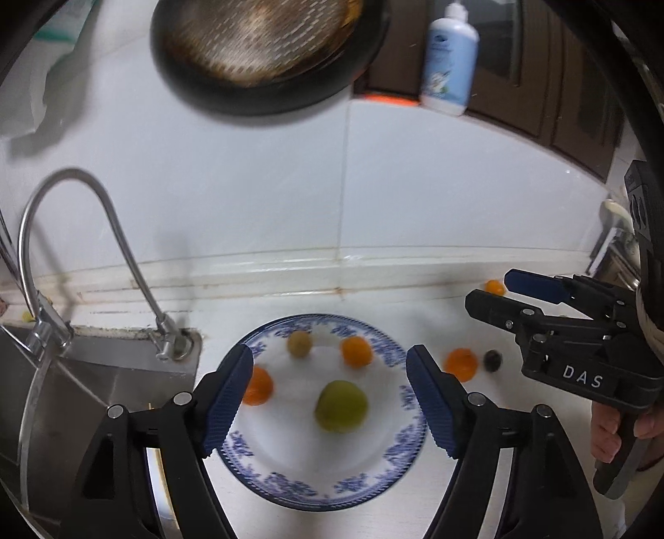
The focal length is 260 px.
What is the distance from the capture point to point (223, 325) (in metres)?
0.300

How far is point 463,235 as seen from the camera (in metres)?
0.343

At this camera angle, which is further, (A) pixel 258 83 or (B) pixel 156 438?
(A) pixel 258 83

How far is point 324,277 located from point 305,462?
8.96 inches

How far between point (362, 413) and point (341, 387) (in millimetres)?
31

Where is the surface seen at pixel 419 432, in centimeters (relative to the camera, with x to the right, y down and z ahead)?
(8.2, 15.1, 19.4)

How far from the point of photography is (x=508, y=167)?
0.901ft

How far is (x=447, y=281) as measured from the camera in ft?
1.239

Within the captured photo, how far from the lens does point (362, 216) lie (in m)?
0.305

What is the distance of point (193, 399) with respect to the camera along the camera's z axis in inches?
2.69

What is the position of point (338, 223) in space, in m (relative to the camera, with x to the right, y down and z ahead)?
(0.008, -0.056, 0.308)

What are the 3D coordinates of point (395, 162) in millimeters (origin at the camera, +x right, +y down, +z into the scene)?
(72, -121, 264)

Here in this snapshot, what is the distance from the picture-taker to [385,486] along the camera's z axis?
6.04 inches

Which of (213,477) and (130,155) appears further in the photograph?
(130,155)

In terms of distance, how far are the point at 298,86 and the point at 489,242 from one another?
0.354m

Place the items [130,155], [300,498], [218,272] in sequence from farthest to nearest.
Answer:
[218,272] > [130,155] > [300,498]

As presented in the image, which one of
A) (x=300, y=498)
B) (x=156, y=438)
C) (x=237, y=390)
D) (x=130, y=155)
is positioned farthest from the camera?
(x=130, y=155)

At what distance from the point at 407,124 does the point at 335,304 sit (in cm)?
24.1

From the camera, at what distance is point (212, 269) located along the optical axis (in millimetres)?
314

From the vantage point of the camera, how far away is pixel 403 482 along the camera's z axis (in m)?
0.164

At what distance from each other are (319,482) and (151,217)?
1.121 ft

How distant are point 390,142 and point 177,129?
8.94 inches

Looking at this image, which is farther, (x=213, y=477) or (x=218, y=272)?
(x=218, y=272)
